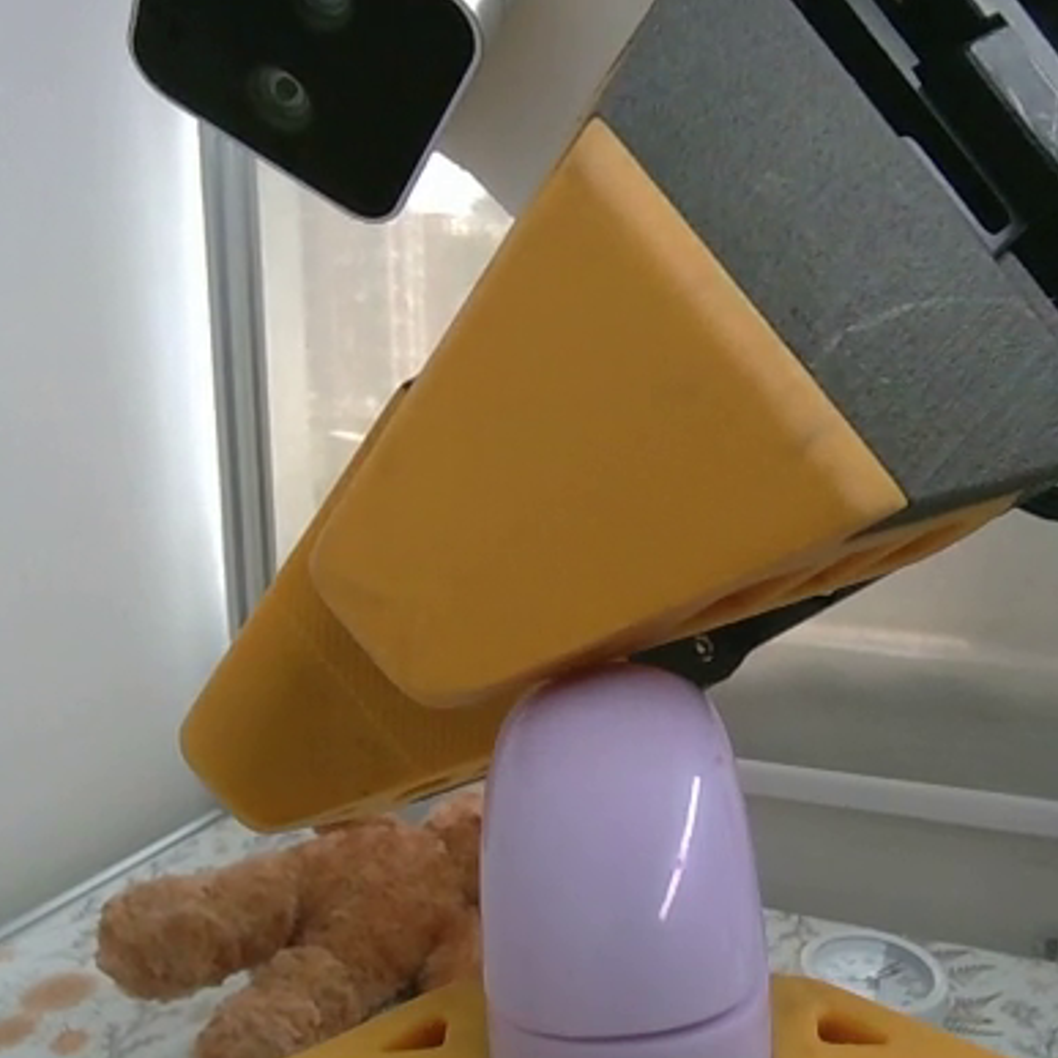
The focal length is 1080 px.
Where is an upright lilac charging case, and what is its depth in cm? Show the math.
Location: (627, 996)
Edge pixels: (486, 996), (769, 969)
Apparent span = sqrt((769 - 486)^2 + (996 - 969)^2) = 284 px
True span ≈ 1.9 cm
Distance = focal length * true span / apparent span = 1080 * 1.9 / 284 = 7.2 cm
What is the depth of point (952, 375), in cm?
8.2
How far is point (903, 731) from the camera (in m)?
0.805
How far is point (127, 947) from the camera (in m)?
0.515
